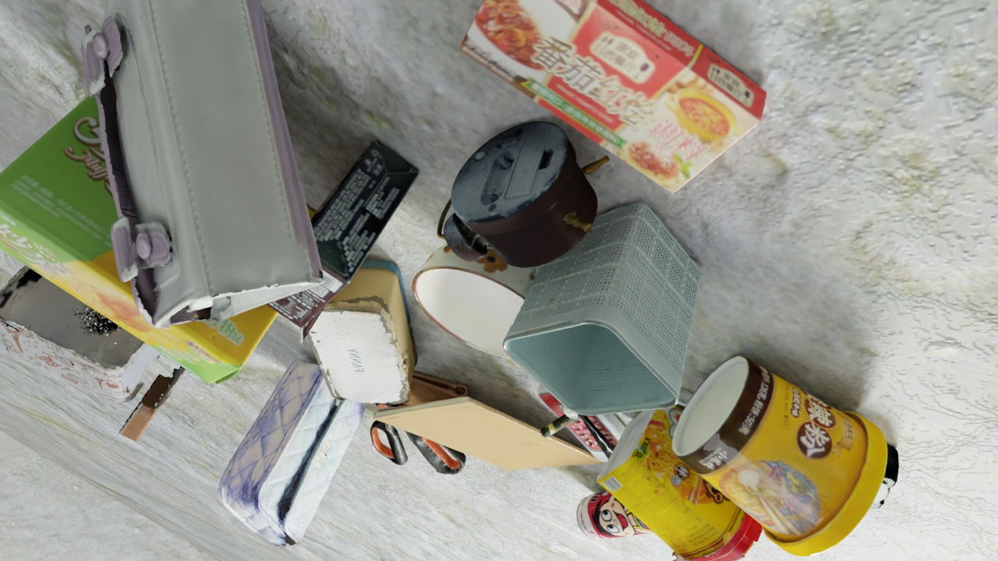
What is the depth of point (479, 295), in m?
0.517
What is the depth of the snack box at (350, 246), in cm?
53.8
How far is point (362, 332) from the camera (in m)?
0.650
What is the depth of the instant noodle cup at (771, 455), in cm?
54.8
